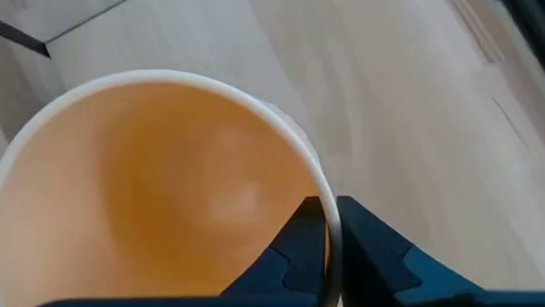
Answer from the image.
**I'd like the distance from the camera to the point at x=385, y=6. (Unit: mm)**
About 237mm.

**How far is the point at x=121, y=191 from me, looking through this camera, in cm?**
About 12.5cm.

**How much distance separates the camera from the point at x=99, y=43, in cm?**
About 25.1cm.

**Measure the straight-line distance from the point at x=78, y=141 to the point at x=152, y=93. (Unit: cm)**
About 2.3cm.

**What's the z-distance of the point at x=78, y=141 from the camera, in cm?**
About 10.3cm.

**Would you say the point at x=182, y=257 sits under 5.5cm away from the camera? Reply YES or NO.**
NO.

